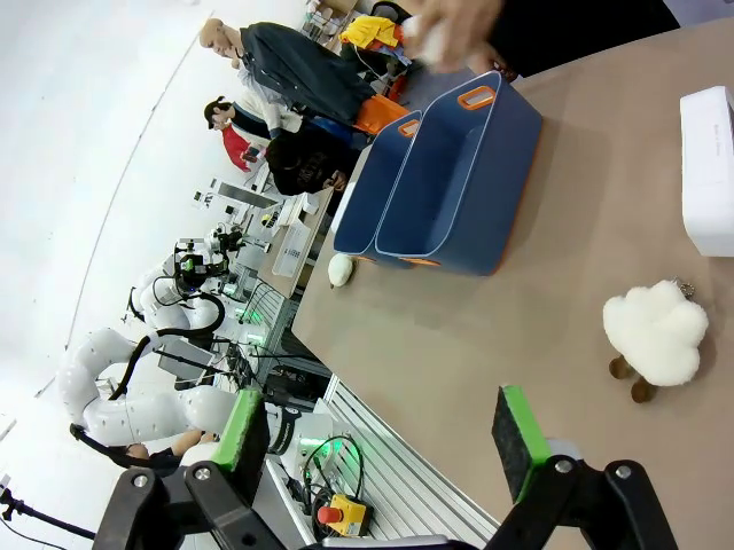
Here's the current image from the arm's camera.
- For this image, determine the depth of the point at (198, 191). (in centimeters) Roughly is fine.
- Around 406 cm.
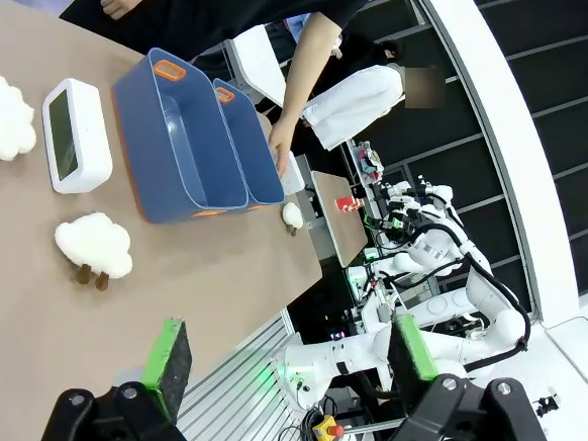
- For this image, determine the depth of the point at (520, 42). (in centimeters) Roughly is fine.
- Around 334 cm.
